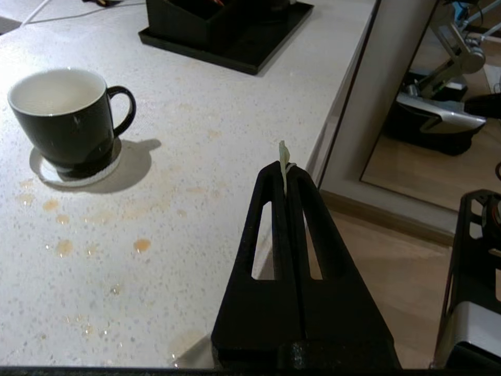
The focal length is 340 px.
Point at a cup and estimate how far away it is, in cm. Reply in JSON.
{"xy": [60, 122], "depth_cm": 32.2}
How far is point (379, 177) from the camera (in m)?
1.635
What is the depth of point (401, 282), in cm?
123.5
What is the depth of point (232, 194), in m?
0.397
